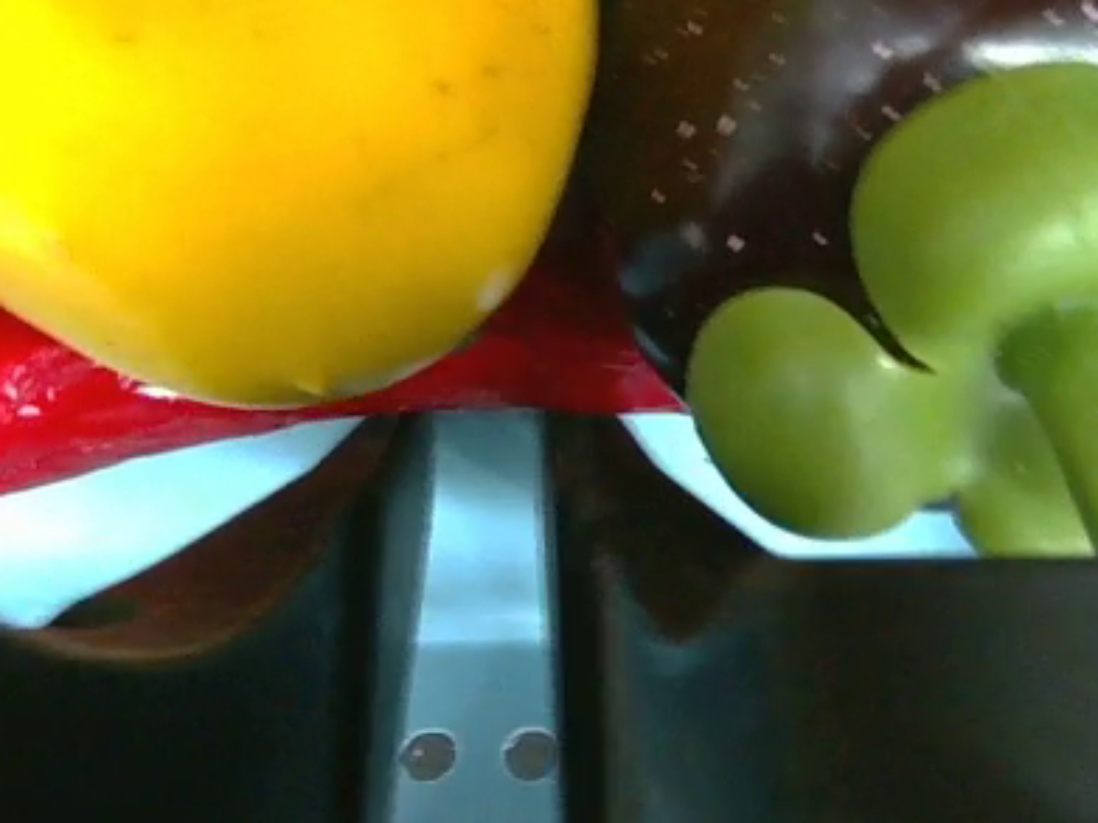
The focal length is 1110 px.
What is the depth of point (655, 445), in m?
0.149
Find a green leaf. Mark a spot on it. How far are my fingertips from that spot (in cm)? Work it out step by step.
Where the fingertips would meet: pixel (486, 402), depth ≈ 14.9 cm
Green leaf: pixel (1034, 189), depth ≈ 6.7 cm
Ahead = object depth − fingertip depth = 6.7 − 14.9 = -8.2 cm
Right of the fingertips ≈ 3.8 cm
Down from the fingertips ≈ -2.2 cm
Distance = √(ahead² + right² + down²) = √((-8.2)² + 3.8² + (-2.2)²) = 9.3 cm
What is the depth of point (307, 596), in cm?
7.5
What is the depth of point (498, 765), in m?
0.164
